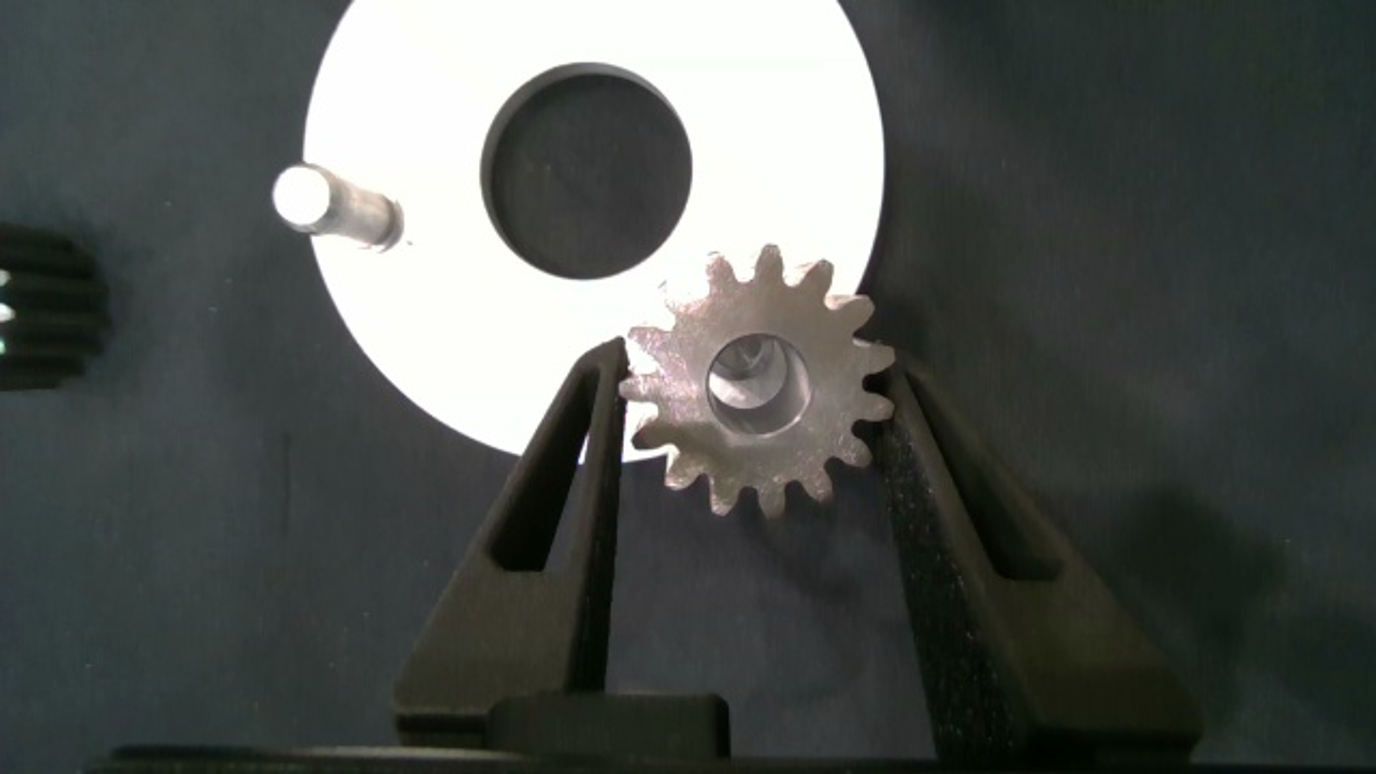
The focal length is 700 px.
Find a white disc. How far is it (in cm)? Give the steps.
Location: (476, 325)
Endpoints: (405, 226), (876, 226)
Apparent size = 876 - 405 = 471 px
Real size ≈ 10.9 cm
Distance = focal length * real size / apparent size = 700 * 10.9 / 471 = 16.2 cm
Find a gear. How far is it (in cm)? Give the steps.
Location: (757, 394)
Endpoints: (666, 474), (858, 298)
Apparent size = sqrt((858 - 666)^2 + (474 - 298)^2) = 260 px
Real size ≈ 3.8 cm
Distance = focal length * real size / apparent size = 700 * 3.8 / 260 = 10.2 cm
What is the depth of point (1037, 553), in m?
0.08
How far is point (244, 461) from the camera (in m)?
0.18
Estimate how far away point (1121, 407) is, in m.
0.17
